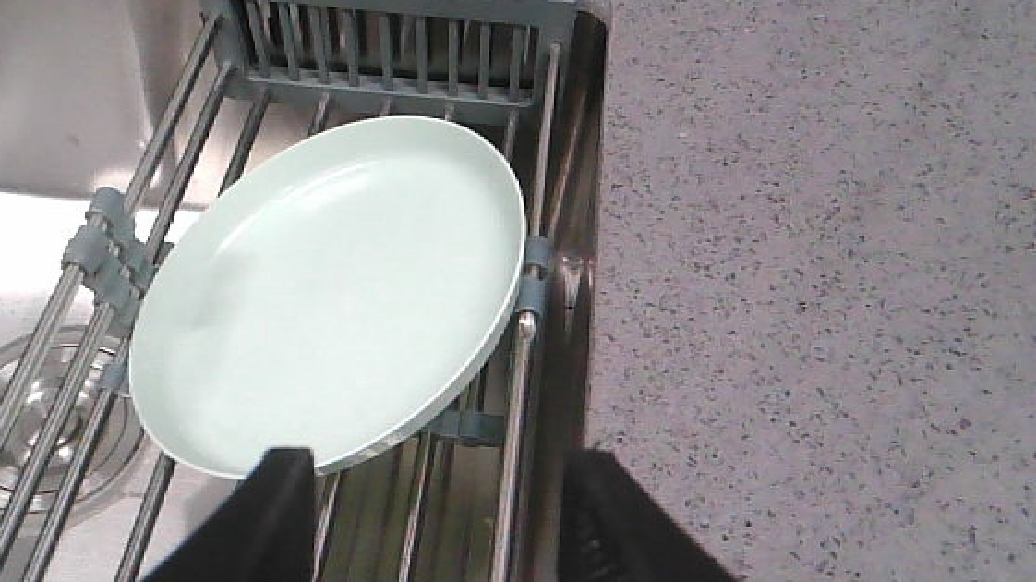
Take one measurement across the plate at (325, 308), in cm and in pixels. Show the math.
True span ≈ 17.8 cm
Edges: (176, 458), (489, 144)
Span in pixels = √((489 − 176)² + (458 − 144)²) = 443 px
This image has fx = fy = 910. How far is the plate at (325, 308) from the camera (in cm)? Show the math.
Distance = focal length × true span / span in pixels = 910 × 17.8 / 443 = 36.6 cm
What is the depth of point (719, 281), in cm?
34.1
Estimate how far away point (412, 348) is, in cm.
35.6
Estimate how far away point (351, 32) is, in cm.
43.7
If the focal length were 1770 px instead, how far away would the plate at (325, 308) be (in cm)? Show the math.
Distance = focal length × true span / span in pixels = 1770 × 17.8 / 443 = 71.1 cm
